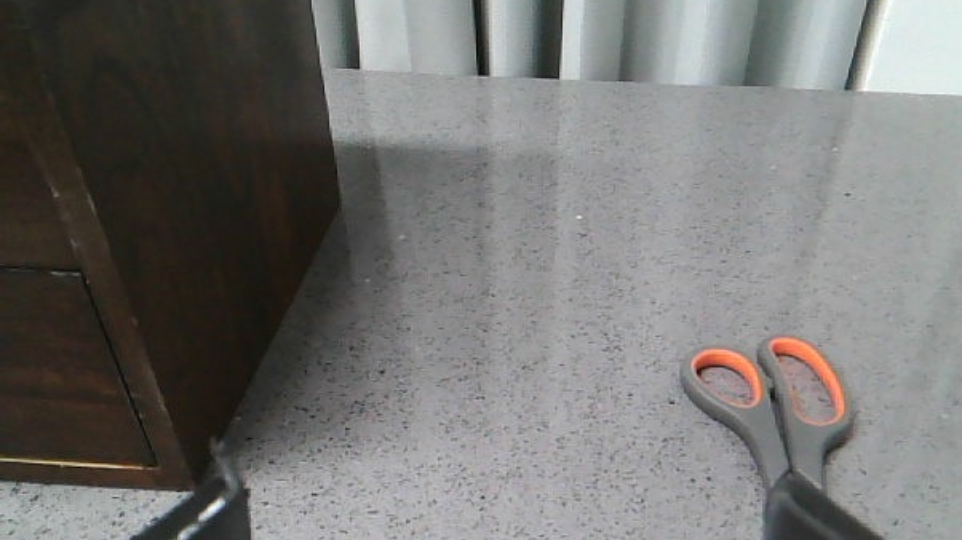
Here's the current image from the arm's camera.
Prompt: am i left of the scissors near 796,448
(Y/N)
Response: Y

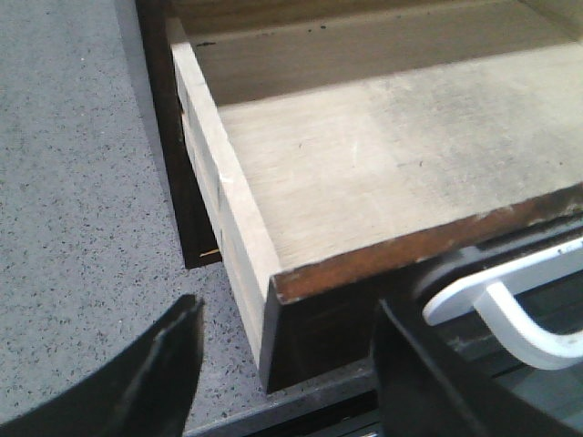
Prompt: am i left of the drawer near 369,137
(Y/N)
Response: Y

